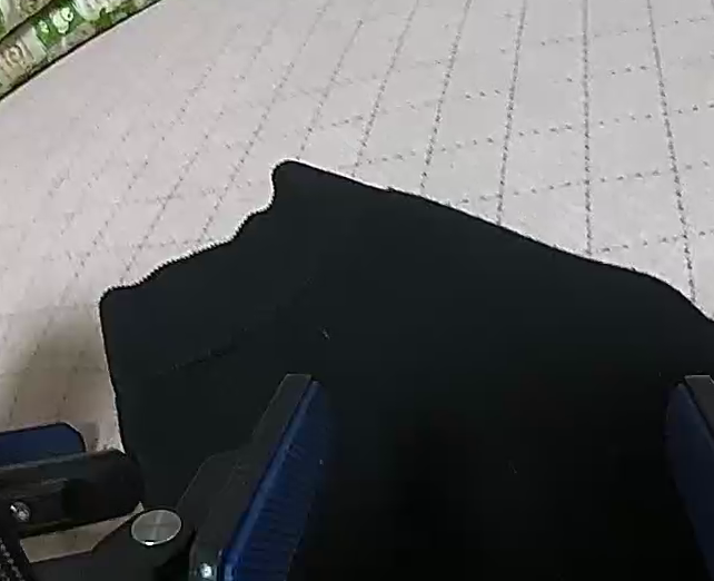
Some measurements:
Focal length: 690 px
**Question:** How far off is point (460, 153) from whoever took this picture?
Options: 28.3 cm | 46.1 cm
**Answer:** 28.3 cm

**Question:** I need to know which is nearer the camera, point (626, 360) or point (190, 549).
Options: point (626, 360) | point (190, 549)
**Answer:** point (190, 549)

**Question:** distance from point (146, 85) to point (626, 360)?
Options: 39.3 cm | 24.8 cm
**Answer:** 39.3 cm

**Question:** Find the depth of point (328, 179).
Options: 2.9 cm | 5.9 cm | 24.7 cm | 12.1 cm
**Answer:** 24.7 cm

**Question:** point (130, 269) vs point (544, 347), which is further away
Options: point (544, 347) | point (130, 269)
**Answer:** point (130, 269)

